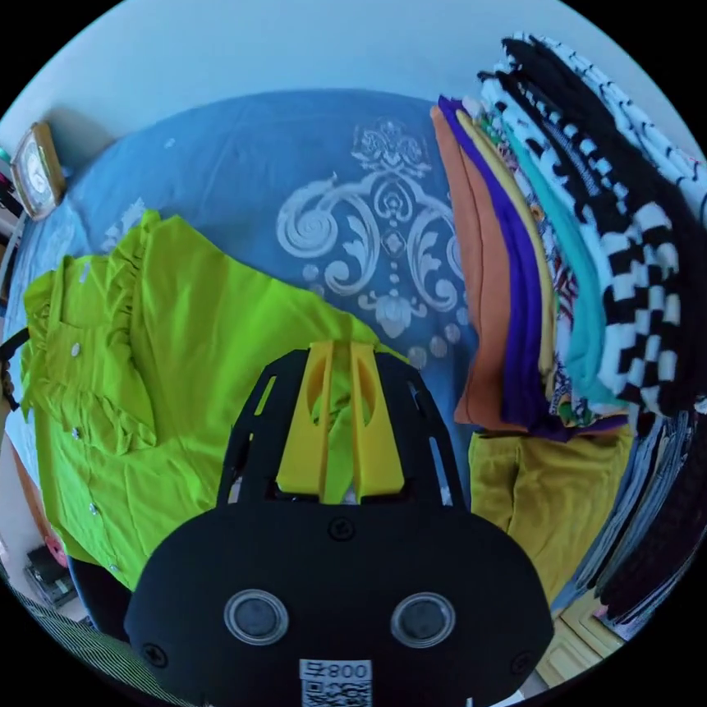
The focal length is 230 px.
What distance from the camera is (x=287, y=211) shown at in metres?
0.325

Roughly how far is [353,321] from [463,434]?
219mm

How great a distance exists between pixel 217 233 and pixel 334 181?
21.9 centimetres

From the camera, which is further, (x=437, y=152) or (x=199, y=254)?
(x=437, y=152)

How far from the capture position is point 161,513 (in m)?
0.260

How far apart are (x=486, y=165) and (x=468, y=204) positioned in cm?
6.6

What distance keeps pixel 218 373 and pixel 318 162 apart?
15.72 inches

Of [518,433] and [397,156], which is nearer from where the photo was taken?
[518,433]

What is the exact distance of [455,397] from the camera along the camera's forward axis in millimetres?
301

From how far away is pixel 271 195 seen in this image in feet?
1.075

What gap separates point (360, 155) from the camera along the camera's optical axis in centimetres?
34.4

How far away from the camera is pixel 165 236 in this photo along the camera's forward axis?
0.254 m

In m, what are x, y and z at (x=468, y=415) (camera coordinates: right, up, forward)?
(0.135, -0.072, 0.249)

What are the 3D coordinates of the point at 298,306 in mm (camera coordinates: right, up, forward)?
(-68, 58, 278)

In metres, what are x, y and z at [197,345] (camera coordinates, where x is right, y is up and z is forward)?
(-0.223, 0.012, 0.286)

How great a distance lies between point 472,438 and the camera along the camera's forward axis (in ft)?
0.959

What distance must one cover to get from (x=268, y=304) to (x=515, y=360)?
0.305 metres

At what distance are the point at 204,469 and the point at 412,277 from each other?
0.399m

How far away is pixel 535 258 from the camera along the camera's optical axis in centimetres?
18.7

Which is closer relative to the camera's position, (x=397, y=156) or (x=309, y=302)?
(x=309, y=302)

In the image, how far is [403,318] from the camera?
1.024 ft
